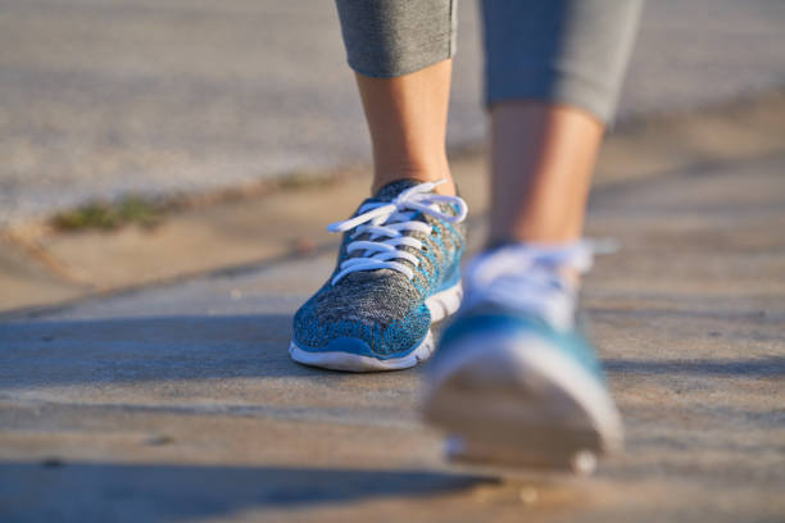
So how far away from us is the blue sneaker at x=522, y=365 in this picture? around 72.1 centimeters
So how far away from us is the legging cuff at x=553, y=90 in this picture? around 79.7 centimeters
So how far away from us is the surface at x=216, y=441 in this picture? around 86.7 centimeters
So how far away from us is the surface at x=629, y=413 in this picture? around 92.5 centimeters
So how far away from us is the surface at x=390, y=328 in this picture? around 98.7 centimeters
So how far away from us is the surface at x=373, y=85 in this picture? around 105.9 centimeters
